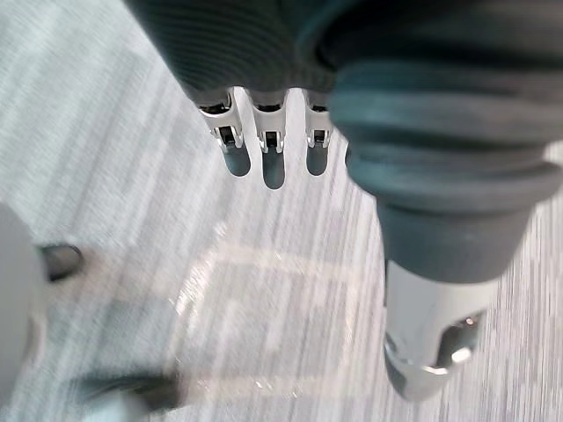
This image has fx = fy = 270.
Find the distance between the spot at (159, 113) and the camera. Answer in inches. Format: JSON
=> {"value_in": 20.6}
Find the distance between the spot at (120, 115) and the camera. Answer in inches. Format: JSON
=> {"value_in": 19.5}
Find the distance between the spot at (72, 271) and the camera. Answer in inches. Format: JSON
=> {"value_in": 17.2}
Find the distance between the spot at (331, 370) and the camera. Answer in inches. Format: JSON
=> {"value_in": 25.2}
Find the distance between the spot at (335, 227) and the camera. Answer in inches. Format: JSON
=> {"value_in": 26.7}
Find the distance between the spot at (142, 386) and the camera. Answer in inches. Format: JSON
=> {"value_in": 18.3}
